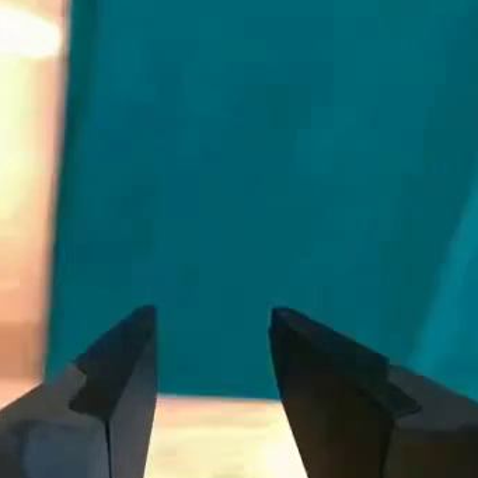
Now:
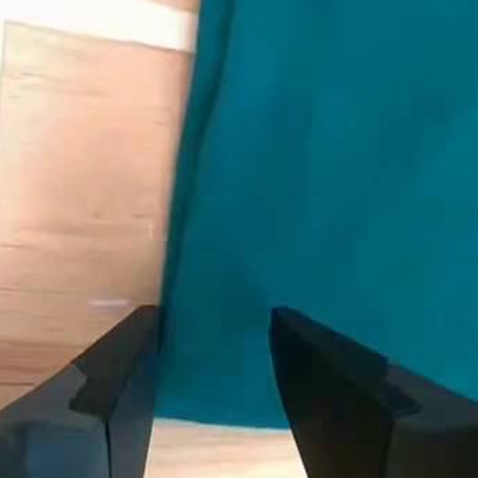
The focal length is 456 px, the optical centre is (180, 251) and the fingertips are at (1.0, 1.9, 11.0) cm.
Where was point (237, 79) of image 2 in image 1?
[106, 80]
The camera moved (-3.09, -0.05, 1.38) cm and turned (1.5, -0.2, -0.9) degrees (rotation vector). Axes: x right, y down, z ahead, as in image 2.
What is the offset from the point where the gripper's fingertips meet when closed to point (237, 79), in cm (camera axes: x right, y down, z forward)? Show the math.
Match in image 1: (106, 80)
Lens distortion: small
Without the rotation = (106, 80) rotated by (-1.5, 0.2, 0.9) degrees = (111, 92)
Disparity in x = 111 - 237 = -126 px
Pixels from centre = 111 - 180 = -69 px
Depth = (focal length * move right - pixels from centre * move ahead) / disparity = (456 * (-3.09) - (-69) * 1.38) / (-126) = (-1409.04 - (-95.22)) / (-126) = -1313.82 / (-126) = 10.4 cm
Right of the camera = (x - centre x) * depth / focal length = (237 - 180) * 10.4 / 456 = 1.3 cm
Down from the camera = (y - centre y) * depth / focal length = (79 - 251) * 10.4 / 456 = -3.9 cm
From the fingertips = (right, down, depth) - fingertips = (1.3, -3.9, 10.4) - (1.0, 1.9, 11.0) = (0.3, -5.8, -0.6) cm
Between the fingers? no
